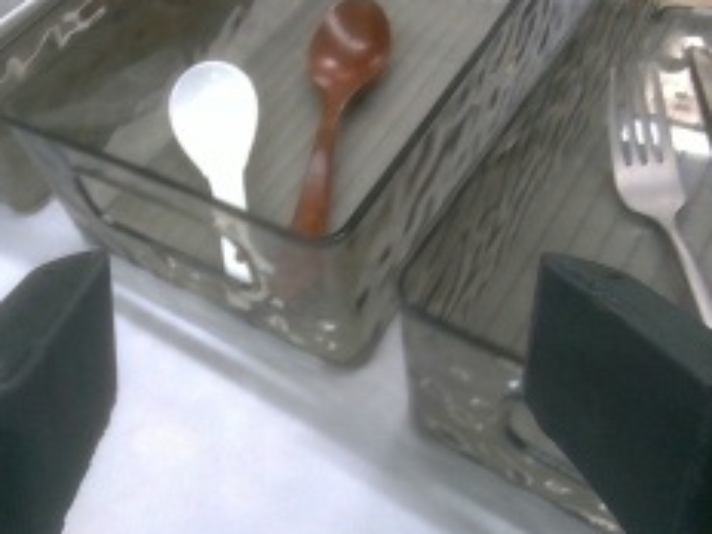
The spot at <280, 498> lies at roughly 22 cm from the camera.
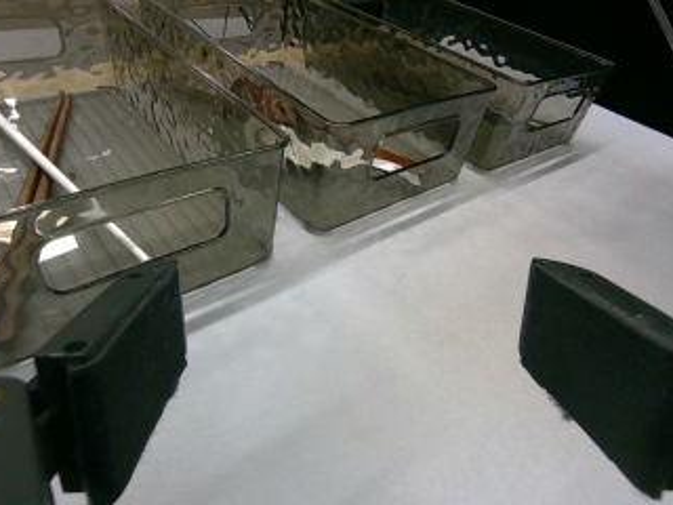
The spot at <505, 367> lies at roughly 23 cm from the camera.
